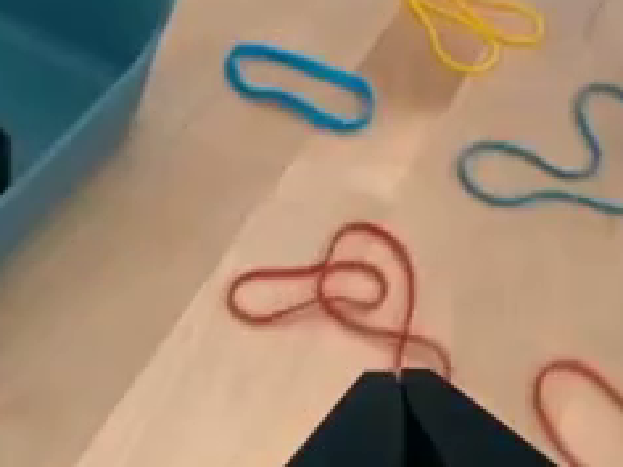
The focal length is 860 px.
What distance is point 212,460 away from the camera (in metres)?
0.28

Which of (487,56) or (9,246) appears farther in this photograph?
(487,56)

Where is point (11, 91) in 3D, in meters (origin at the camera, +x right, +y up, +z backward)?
(-0.126, 0.060, -0.358)

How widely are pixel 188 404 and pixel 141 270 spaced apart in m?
0.06

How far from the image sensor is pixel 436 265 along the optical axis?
35.5cm

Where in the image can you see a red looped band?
[336, 283]

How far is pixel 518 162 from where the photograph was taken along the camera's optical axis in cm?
40.5

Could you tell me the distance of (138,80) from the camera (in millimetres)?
322

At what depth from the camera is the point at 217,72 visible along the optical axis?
15.73 inches

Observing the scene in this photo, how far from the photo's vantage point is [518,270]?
36.3 centimetres

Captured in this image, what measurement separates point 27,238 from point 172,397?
0.08 meters

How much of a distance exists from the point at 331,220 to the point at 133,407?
11.8cm

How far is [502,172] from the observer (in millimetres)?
399

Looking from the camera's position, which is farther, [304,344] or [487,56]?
[487,56]

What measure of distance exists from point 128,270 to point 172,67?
117 millimetres

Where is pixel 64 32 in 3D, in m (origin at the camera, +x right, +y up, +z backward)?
(-0.107, 0.087, -0.370)

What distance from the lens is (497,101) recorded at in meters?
0.43

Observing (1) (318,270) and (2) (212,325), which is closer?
(2) (212,325)
